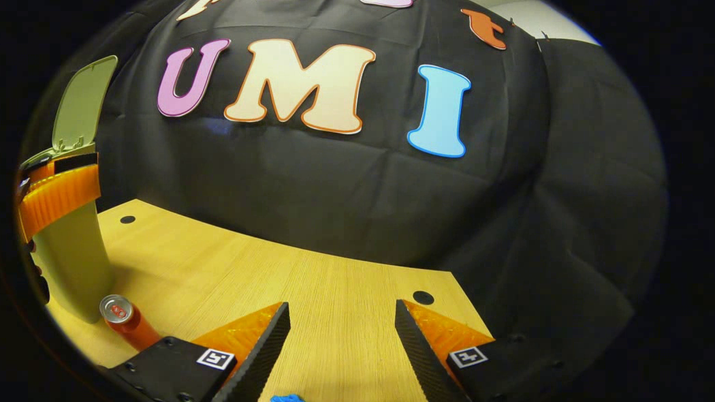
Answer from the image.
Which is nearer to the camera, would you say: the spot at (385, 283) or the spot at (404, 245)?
The spot at (385, 283)

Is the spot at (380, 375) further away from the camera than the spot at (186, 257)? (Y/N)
N

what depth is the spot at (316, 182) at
47.9 cm

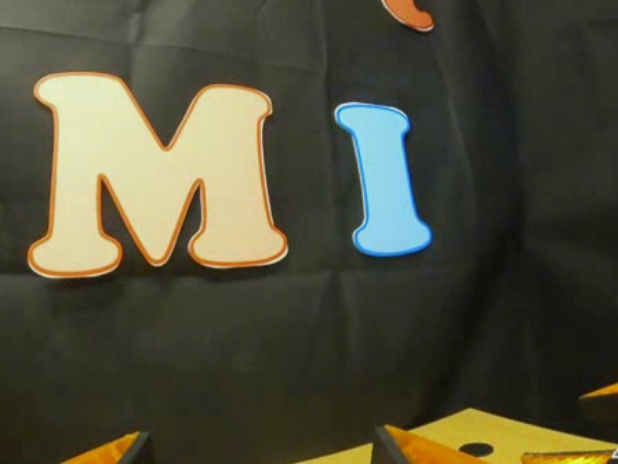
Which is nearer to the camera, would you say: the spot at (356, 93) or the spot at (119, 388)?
The spot at (119, 388)

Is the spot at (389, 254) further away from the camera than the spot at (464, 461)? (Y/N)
Y

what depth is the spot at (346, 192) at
67.6 cm

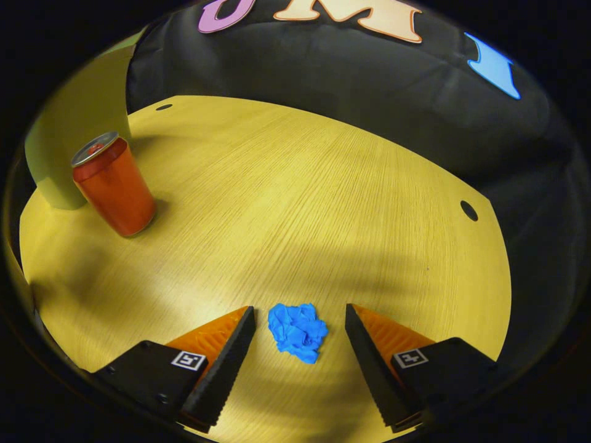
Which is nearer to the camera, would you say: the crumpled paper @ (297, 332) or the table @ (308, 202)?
The crumpled paper

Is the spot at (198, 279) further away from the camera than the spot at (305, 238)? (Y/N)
N

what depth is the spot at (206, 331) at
9.4 cm

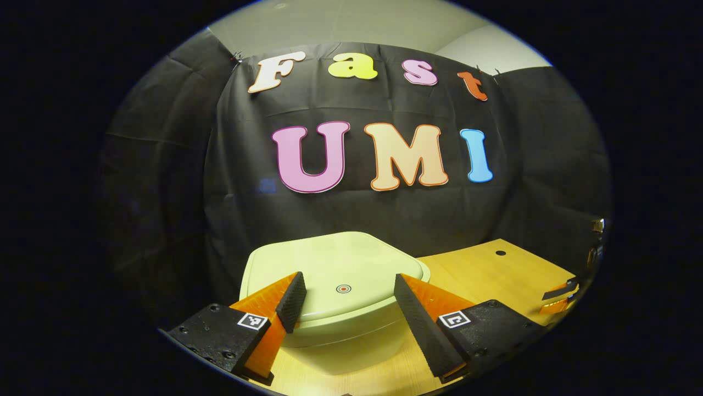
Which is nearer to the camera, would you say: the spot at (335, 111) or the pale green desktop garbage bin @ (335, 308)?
The pale green desktop garbage bin @ (335, 308)

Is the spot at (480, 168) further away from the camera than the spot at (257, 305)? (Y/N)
Y

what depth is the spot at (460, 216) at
67.3 cm

